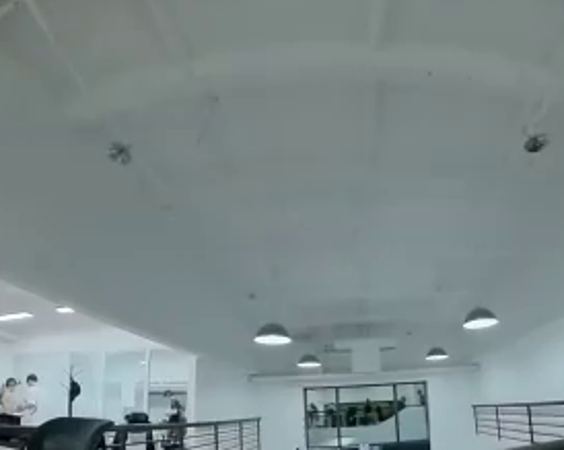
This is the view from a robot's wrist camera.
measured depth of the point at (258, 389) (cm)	659.9
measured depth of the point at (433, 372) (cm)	580.7
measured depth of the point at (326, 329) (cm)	622.0
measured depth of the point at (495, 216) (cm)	322.4
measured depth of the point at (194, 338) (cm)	485.8
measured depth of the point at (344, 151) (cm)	301.3
